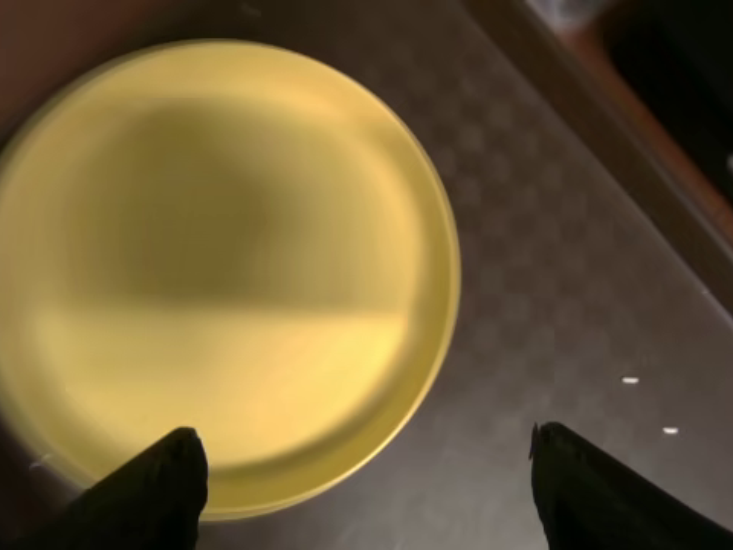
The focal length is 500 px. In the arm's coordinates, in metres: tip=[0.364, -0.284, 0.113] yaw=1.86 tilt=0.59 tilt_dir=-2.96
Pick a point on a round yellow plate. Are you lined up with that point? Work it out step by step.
Round yellow plate: at (211, 289)
Where the gripper would land: (340, 390)
Offset right in the picture ≈ -0.054 m
Offset up in the picture ≈ 0.041 m
Picture right, in the arm's axes = (cos(yaw), sin(yaw)) = (cos(1.86), sin(1.86)) = (-0.285, 0.958)
Picture up, in the arm's axes = (-sin(yaw), cos(yaw)) = (-0.958, -0.285)
Move = offset right * picture right + offset up * picture up = -0.054 * (-0.285, 0.958) + 0.041 * (-0.958, -0.285) = (-0.024, -0.063) m
Goal = tip + move = (0.364, -0.284) + (-0.024, -0.063) = (0.340, -0.347) m
Distance to move = sqrt((-0.024)^2 + (-0.063)^2) = 0.067 m
Lined up (within 0.02 m)? 0.067 >= 0.02, so no
